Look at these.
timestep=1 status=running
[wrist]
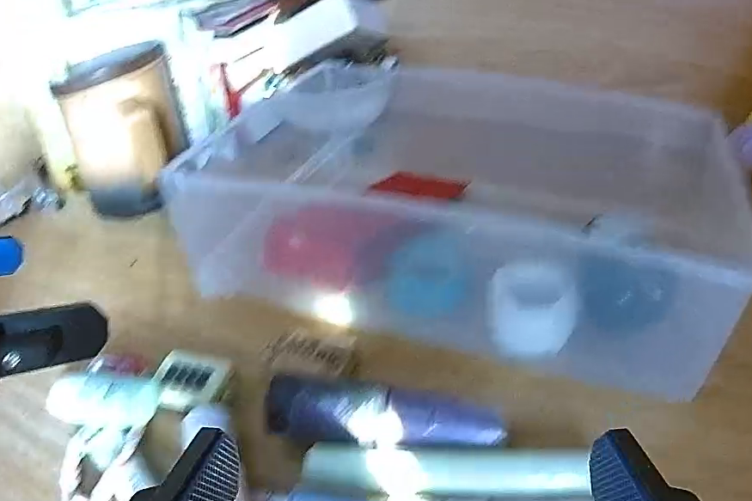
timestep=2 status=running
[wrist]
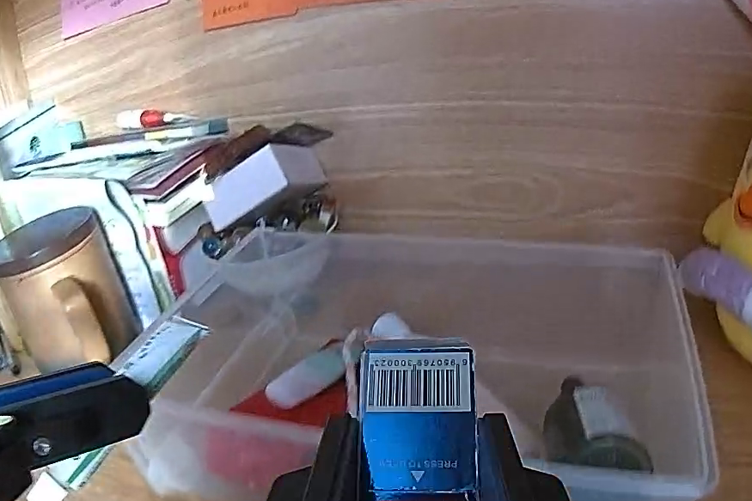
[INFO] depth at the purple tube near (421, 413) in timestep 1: 185 millimetres
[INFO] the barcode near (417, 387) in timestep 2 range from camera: 118 millimetres
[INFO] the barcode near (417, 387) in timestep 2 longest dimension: 23 millimetres
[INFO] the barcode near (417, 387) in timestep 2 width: 13 millimetres
